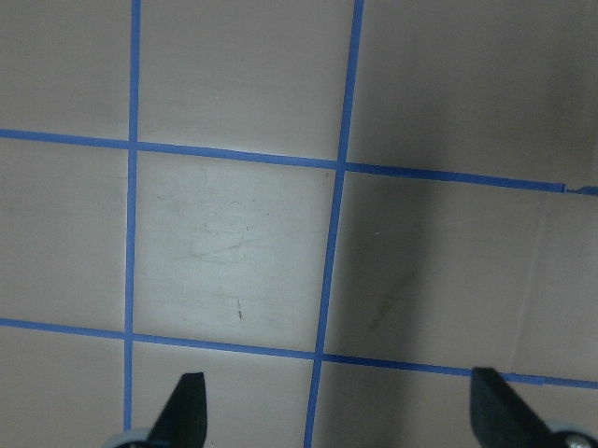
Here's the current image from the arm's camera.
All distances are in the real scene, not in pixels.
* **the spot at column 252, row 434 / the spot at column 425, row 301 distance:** 11.1 inches
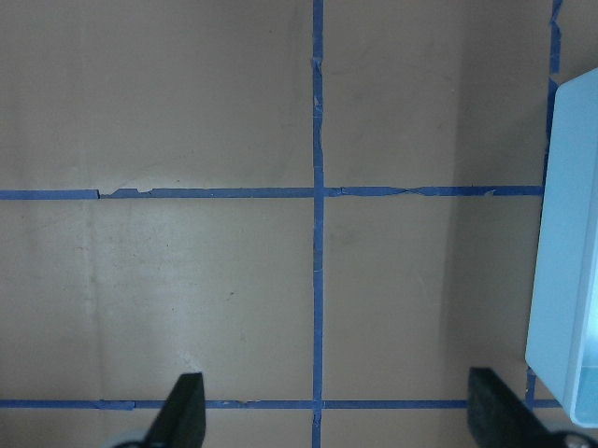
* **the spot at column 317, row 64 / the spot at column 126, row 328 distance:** 13.6 inches
